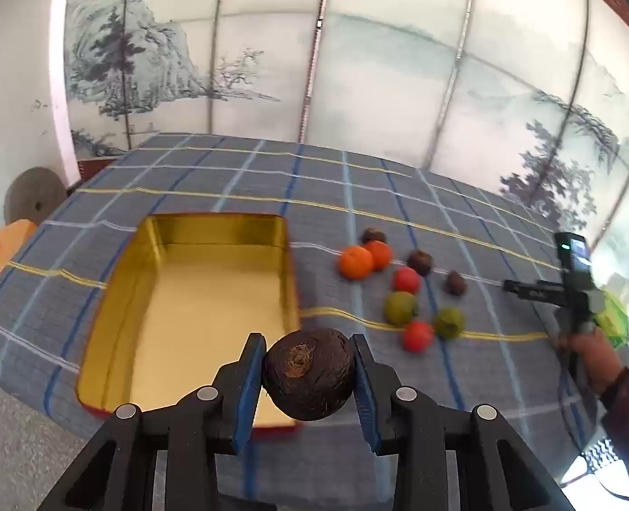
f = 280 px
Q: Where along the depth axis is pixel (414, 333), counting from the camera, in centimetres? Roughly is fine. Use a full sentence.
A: Pixel (414, 333) has a depth from the camera of 25 centimeters.
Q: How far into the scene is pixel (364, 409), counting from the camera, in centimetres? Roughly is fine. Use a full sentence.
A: Along the camera's viewing axis, pixel (364, 409) is 8 centimeters out.
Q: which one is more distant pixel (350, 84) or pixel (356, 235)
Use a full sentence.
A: Ranking pixel (350, 84) and pixel (356, 235) by depth, the farther comes out as pixel (350, 84).
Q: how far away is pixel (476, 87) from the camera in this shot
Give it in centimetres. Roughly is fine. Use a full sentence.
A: Pixel (476, 87) is at a depth of 74 centimeters.
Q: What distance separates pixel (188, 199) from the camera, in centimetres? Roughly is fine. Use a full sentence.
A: From where the picture was taken, pixel (188, 199) is about 41 centimeters away.
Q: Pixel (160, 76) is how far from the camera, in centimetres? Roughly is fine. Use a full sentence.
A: In camera coordinates, pixel (160, 76) has a depth of 94 centimeters.
